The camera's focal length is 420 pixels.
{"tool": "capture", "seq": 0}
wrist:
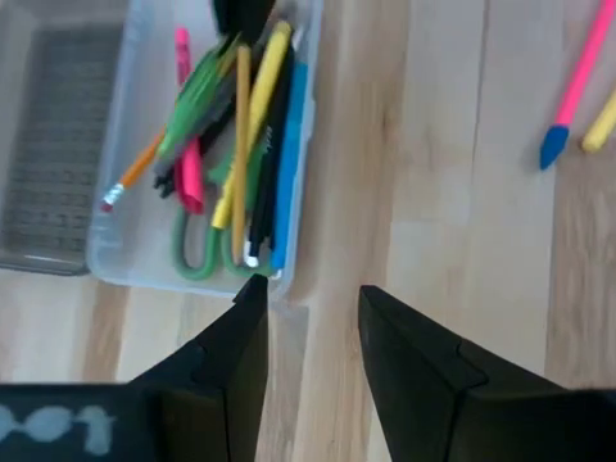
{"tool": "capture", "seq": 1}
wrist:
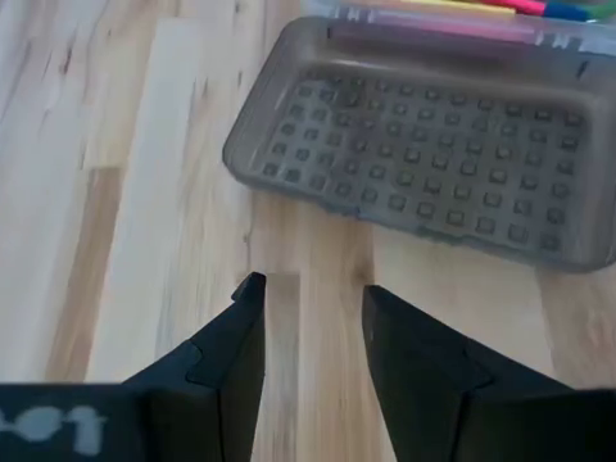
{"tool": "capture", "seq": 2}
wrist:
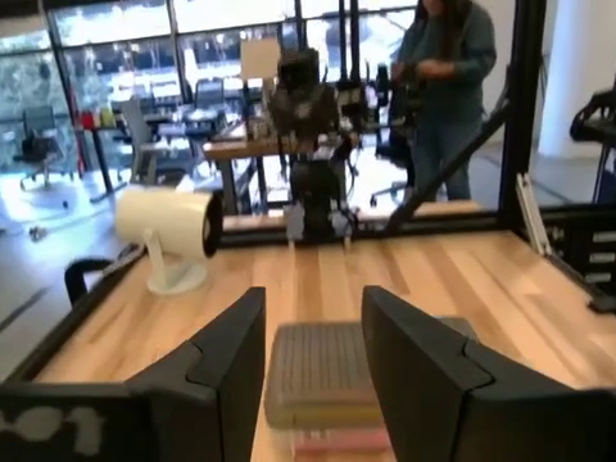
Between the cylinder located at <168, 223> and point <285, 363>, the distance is 326mm.
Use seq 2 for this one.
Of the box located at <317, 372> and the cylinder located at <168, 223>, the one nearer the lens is the box.
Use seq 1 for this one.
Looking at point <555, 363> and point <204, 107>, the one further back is point <204, 107>.
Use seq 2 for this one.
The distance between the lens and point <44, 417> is 34mm.
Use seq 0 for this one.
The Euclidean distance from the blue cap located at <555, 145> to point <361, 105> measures 114mm.
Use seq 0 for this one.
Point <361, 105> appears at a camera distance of 274mm.
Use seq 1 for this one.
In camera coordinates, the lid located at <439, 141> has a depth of 278mm.
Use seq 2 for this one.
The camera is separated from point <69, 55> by 4126mm.
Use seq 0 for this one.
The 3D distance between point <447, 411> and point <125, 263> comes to 263mm.
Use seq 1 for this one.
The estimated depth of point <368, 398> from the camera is 223mm.
